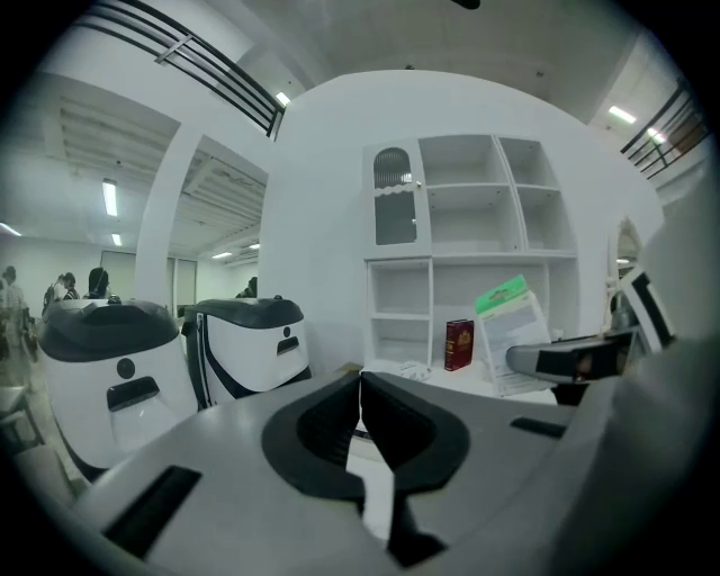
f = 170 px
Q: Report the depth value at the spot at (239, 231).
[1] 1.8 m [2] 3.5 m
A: [2]
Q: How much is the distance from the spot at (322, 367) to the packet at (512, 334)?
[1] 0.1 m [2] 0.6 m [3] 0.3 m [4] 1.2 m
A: [4]
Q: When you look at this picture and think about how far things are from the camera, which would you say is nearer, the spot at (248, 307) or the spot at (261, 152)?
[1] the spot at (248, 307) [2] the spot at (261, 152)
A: [1]
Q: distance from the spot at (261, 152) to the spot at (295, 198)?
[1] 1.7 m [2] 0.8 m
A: [2]
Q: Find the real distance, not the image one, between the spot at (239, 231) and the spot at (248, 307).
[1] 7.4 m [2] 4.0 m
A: [2]
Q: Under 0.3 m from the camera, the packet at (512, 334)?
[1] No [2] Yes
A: [2]
